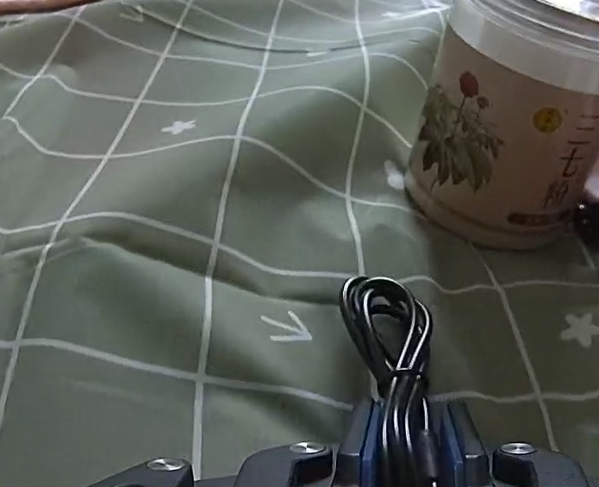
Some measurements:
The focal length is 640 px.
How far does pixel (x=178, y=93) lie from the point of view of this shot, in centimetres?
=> Estimated at 28.0 cm.
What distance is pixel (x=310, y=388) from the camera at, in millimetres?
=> Somewhere near 164 mm.
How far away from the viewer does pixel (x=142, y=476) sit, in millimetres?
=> 91 mm.
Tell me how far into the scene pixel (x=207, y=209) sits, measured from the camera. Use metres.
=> Somewhere near 0.206 m.
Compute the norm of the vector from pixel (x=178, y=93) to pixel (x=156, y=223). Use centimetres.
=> 10.4 cm
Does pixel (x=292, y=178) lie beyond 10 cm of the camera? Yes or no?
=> Yes.
